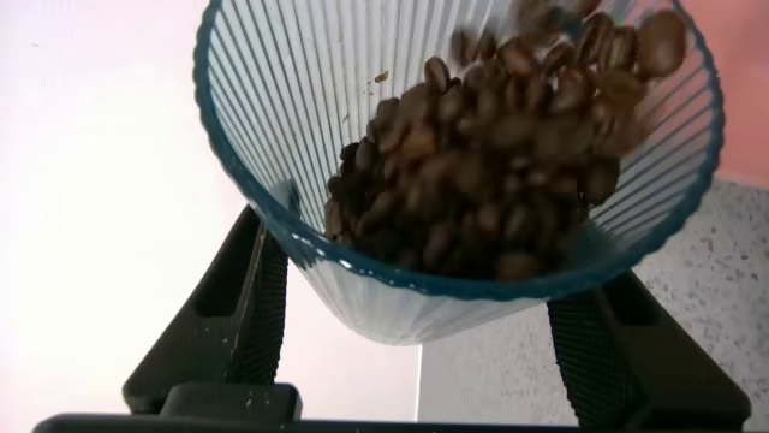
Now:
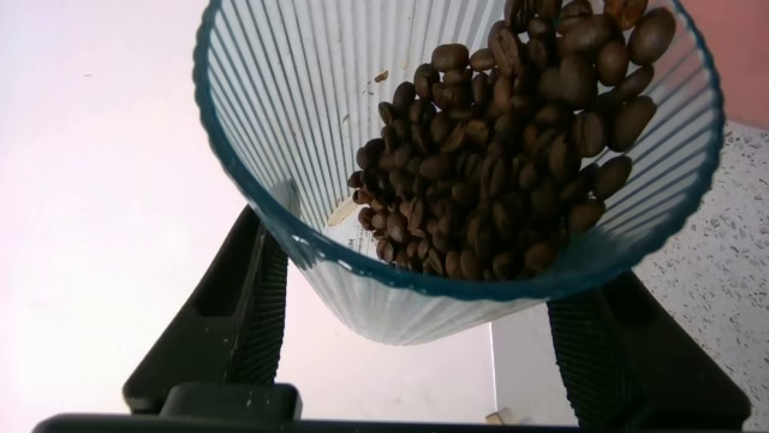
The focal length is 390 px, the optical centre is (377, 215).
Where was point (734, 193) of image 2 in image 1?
[668, 257]
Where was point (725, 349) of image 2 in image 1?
hidden
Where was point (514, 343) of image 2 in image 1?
[441, 402]
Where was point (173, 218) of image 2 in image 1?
[100, 219]
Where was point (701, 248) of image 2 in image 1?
hidden
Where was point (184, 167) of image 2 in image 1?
[125, 166]
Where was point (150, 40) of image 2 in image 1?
[119, 28]
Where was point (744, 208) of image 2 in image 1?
[675, 272]
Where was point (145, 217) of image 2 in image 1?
[66, 212]
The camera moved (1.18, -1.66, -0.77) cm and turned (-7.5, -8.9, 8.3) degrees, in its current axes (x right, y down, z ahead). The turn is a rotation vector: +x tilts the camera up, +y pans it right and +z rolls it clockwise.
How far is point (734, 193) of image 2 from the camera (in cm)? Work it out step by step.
In image 1: (668, 257)
Lens distortion: small
Without the rotation = (668, 257) rotated by (7.5, 8.9, -8.3) degrees = (776, 155)
Disparity in x = 776 - 734 = 42 px
Pixels from centre = 776 - 377 = 399 px
Depth = (focal length * move right - pixels from centre * move ahead) / disparity = (390 * 1.18 - 399 * (-0.77)) / 42 = (460.2 - (-307.23)) / 42 = 767.43 / 42 = 18.3 cm
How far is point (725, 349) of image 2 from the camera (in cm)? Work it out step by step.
In image 1: hidden, so can't triangulate
Estimated depth: about 22.9 cm
